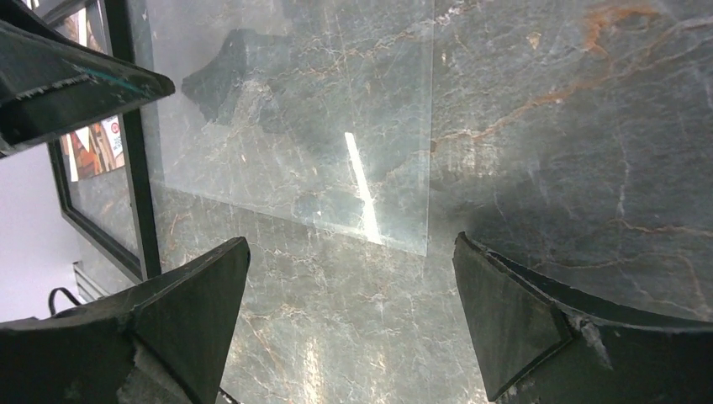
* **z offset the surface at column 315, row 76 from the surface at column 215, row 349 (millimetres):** 78
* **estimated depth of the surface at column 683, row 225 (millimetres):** 104
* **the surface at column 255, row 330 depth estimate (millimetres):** 285
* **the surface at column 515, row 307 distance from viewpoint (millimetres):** 93
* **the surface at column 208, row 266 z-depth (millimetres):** 108
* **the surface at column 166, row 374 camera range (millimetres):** 84
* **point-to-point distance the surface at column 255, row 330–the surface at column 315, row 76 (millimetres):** 200
